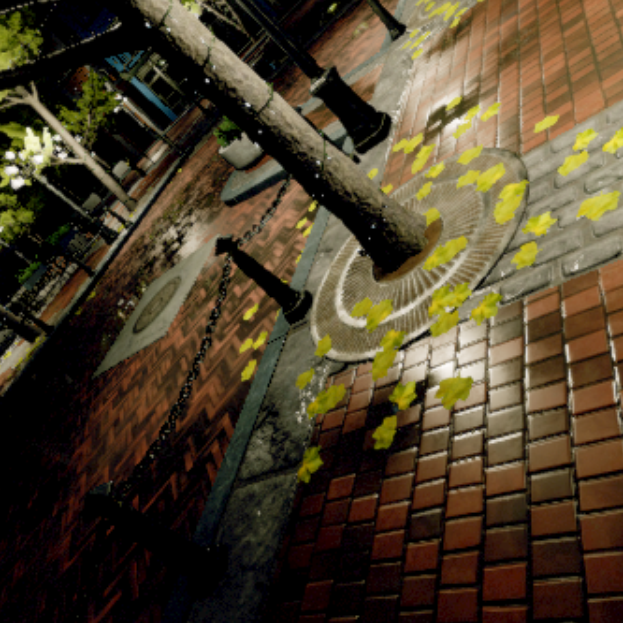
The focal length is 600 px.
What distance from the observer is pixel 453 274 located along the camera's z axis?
11.5 ft

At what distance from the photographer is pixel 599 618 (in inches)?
75.6

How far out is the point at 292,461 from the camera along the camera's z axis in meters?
3.58

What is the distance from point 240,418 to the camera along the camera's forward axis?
14.3 ft

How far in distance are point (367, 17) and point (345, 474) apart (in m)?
11.0

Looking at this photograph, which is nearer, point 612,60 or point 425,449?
point 425,449

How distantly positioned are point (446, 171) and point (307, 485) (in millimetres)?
2462

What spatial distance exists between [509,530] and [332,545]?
943 mm

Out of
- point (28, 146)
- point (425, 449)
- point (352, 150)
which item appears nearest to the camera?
point (425, 449)

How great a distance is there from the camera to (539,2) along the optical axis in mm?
5210

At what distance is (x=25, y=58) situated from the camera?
15.6m

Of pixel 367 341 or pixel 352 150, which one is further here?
pixel 352 150

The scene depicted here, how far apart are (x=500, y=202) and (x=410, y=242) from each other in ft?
2.09

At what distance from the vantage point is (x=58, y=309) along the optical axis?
1640 cm

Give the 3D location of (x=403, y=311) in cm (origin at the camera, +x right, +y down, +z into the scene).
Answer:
(56, -1, 366)

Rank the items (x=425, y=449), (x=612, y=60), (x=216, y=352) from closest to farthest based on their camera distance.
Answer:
(x=425, y=449)
(x=612, y=60)
(x=216, y=352)

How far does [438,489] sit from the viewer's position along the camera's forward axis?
105 inches

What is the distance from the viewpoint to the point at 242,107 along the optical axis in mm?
3412

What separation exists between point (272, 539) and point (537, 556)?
1515mm

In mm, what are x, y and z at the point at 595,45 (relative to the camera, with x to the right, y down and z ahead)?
(1989, -1859, 3993)

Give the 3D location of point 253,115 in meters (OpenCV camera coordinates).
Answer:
(-0.34, -1.17, 3.43)

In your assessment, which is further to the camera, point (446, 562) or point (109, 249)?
point (109, 249)

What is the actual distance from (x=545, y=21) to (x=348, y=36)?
7861 mm
